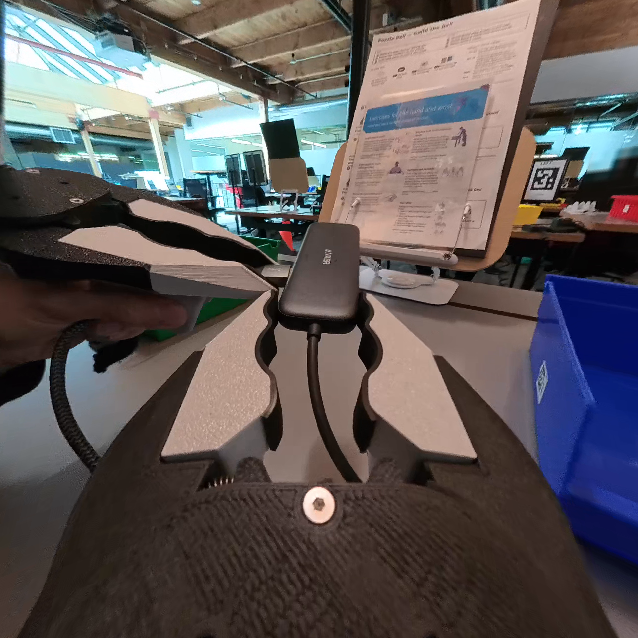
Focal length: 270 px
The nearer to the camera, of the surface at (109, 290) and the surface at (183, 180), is the surface at (109, 290).
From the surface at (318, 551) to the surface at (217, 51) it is 716 centimeters.
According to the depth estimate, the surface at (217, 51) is 490 centimeters from the camera.
